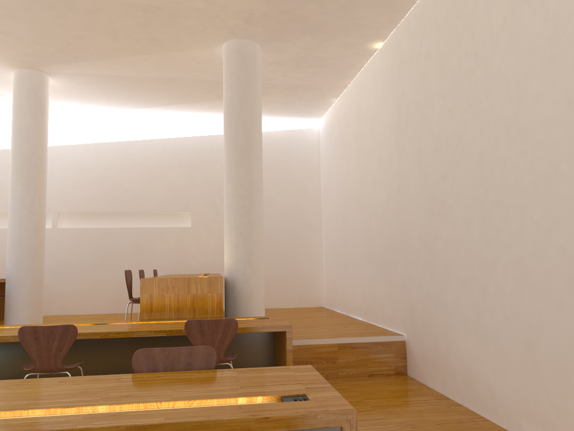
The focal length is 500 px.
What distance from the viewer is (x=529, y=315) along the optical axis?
296 cm

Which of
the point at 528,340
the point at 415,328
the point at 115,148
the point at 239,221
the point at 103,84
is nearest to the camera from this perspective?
the point at 528,340

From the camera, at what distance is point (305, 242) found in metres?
8.55

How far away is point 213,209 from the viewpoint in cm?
838

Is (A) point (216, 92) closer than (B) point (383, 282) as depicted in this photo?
No

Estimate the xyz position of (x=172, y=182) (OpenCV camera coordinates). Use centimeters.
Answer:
(-191, -55, 833)

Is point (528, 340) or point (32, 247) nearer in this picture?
point (528, 340)

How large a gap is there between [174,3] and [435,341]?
12.8 ft

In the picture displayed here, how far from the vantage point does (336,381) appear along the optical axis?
15.1 ft

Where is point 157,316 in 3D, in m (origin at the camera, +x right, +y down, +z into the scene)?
(-1.19, 0.92, 4.57)

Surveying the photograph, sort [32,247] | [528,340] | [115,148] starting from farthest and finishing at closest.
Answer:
1. [115,148]
2. [32,247]
3. [528,340]

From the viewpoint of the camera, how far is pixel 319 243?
859 cm

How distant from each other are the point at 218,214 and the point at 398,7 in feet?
15.5

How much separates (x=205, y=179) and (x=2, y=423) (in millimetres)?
7025

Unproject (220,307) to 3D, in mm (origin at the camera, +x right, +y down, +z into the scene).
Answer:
(-622, 859, 4658)

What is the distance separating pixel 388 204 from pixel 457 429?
2.60 meters

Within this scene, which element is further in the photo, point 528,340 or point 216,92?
point 216,92

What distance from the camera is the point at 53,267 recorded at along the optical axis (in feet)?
26.0

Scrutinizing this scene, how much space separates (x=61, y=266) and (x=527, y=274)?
7.08 metres

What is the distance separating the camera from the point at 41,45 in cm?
569

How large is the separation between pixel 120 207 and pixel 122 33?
11.4ft

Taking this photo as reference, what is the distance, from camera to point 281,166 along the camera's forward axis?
8630 mm

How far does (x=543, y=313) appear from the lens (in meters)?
2.84
